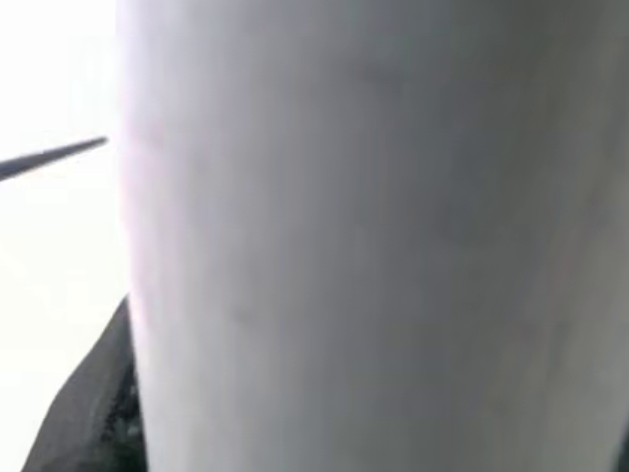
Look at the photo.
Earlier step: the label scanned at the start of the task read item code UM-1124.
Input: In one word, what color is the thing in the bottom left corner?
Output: Black
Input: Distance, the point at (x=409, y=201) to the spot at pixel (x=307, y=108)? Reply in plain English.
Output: Just about 10 millimetres.
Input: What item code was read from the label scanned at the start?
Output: The item code read from the label was UM-1124.
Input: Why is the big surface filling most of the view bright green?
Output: It's gray, not green.
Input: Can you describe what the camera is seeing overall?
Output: A blurry, smooth gray surface fills most of the view, very close to the camera. On the left is a bright white background, with a thin dark pointed shape coming in from the edge and a dark shape in the lower corner.
